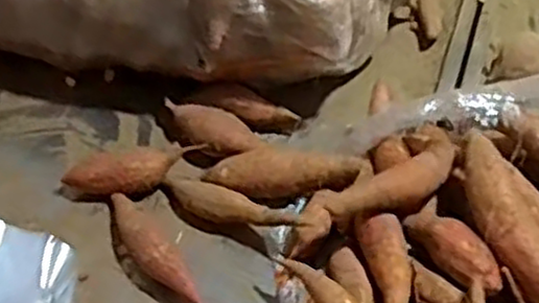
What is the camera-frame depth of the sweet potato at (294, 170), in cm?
78.7
